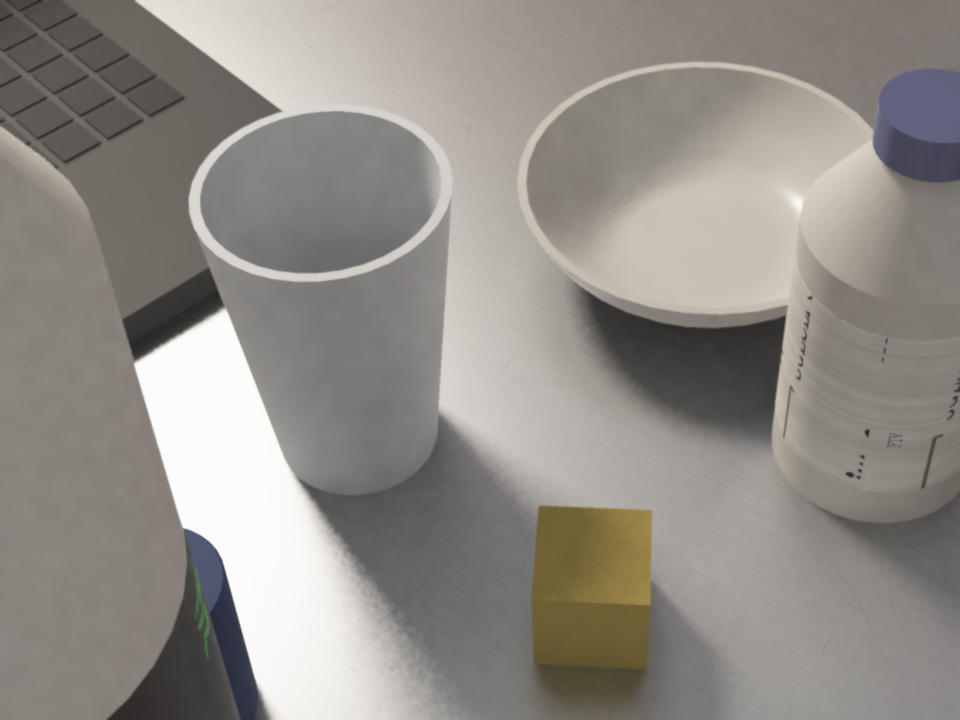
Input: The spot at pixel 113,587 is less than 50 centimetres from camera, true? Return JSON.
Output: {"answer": true}
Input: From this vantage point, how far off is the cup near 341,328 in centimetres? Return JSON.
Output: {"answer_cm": 45.3}
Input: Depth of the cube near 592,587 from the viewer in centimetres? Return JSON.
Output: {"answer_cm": 45.5}
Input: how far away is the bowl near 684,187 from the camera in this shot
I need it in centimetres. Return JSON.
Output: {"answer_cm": 60.5}
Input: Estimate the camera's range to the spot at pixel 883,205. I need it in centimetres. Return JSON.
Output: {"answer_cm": 43.4}
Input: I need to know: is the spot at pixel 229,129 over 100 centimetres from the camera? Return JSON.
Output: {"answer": false}
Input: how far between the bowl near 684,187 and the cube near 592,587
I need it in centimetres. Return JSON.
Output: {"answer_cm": 20.0}
